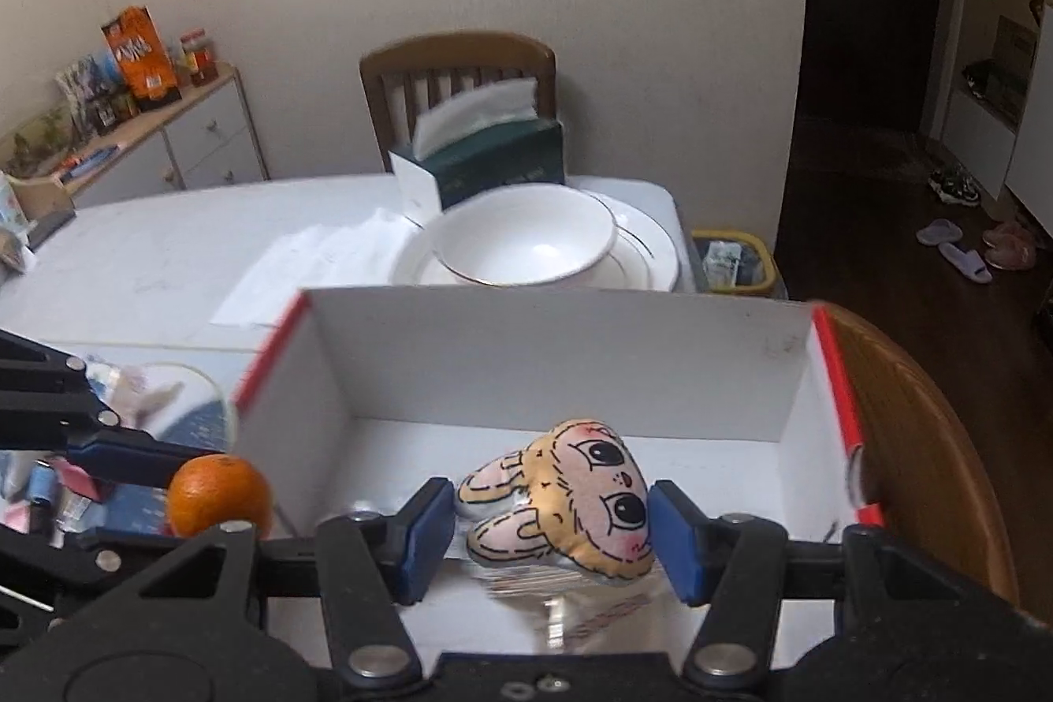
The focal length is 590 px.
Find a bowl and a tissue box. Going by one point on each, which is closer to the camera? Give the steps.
Bowl: pixel (534, 233), depth ≈ 39.4 cm
Tissue box: pixel (512, 151), depth ≈ 51.3 cm
Compare the depths: 39.4 < 51.3
Closer: bowl
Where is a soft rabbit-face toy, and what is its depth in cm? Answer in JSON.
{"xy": [565, 500], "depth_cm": 13.9}
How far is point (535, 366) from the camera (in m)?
0.319
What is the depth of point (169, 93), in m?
1.013
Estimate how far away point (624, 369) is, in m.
0.313
